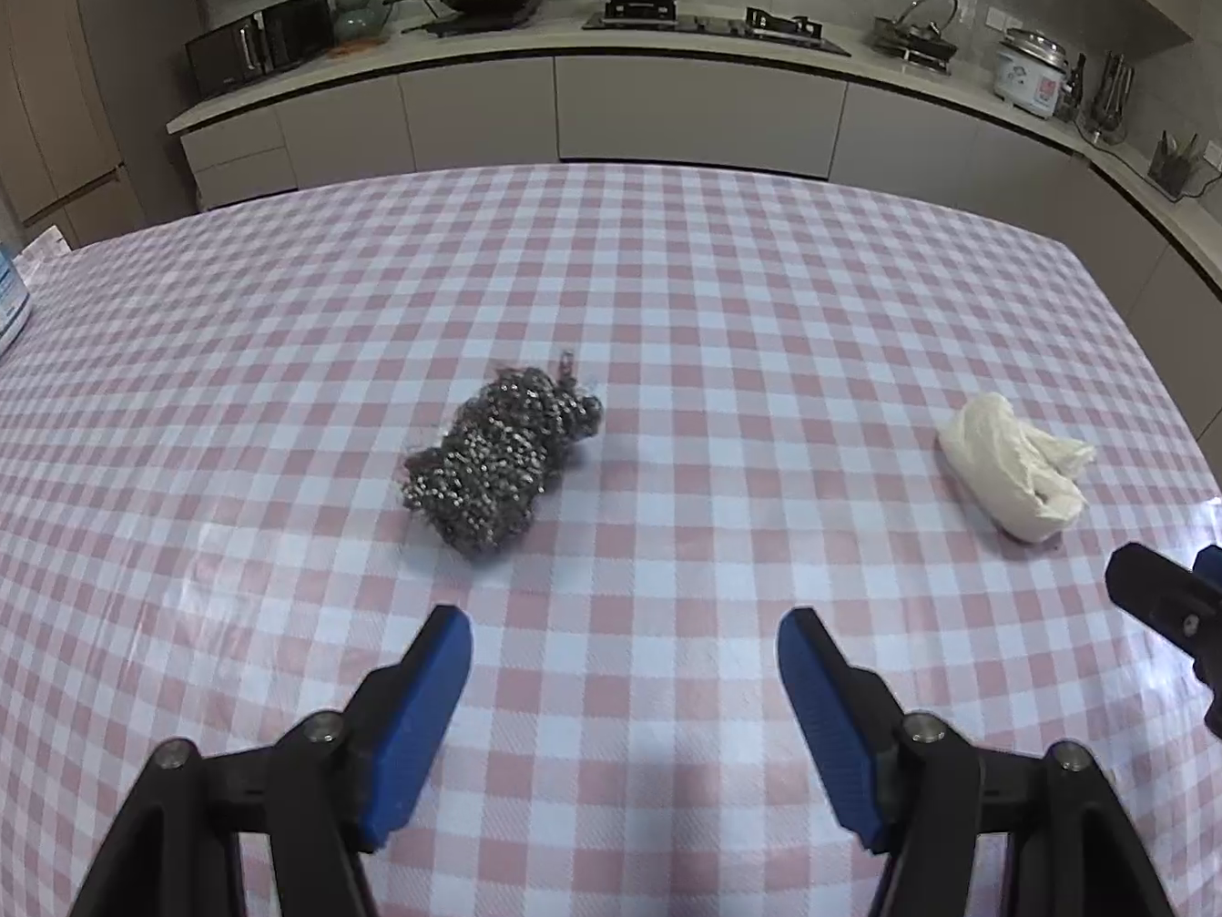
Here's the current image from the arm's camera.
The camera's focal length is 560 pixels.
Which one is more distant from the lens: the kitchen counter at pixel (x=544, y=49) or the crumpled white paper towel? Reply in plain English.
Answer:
The kitchen counter, it's more distant.
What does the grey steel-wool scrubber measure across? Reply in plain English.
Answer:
4.4 centimetres
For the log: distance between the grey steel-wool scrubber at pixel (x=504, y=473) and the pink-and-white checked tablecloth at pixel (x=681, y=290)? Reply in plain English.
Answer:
Straight line: 16.8 centimetres.
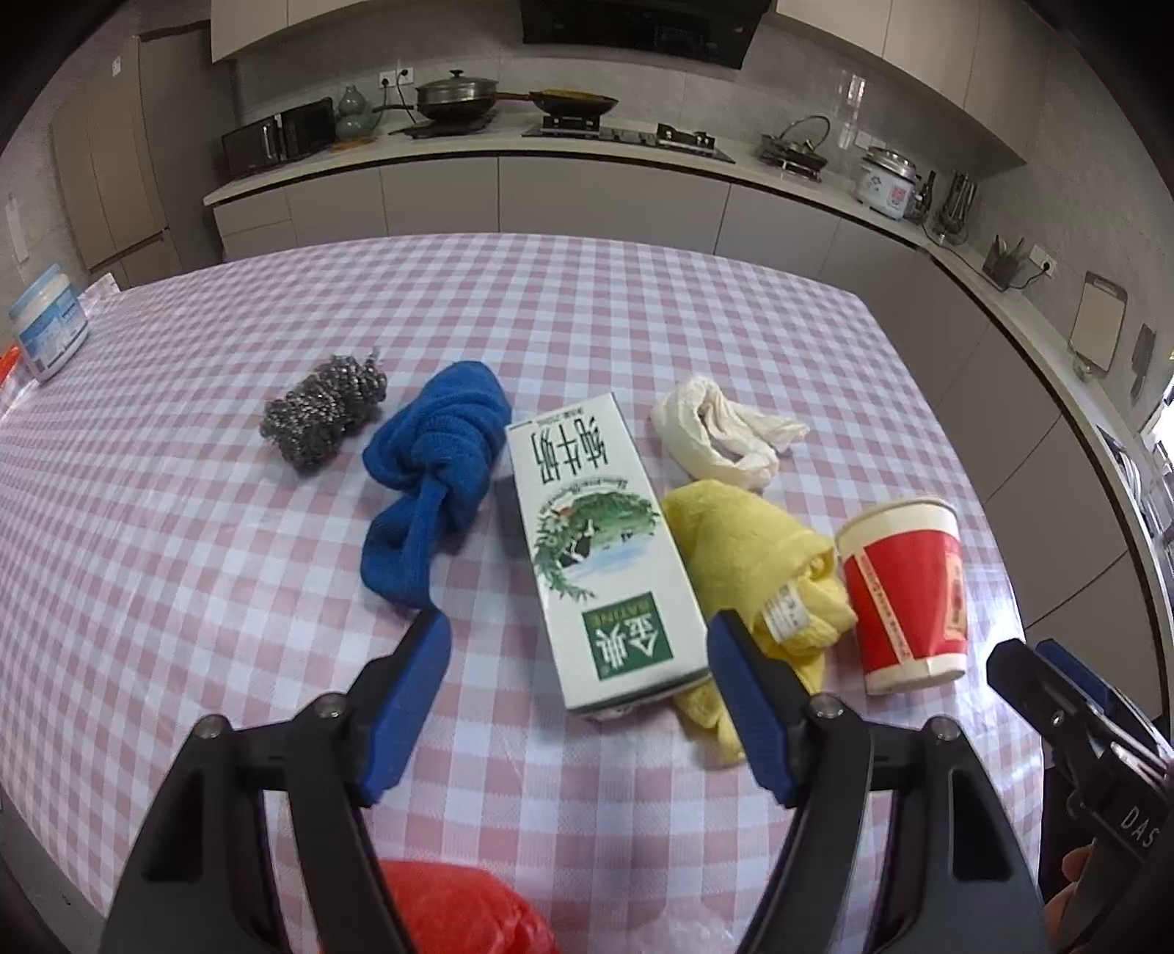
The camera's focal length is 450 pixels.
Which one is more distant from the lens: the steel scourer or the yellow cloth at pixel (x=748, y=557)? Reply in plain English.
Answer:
The steel scourer, it's more distant.
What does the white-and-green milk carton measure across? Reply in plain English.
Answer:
5.2 centimetres
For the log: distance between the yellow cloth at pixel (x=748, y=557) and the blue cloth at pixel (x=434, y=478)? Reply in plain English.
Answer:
Straight line: 12.8 centimetres.
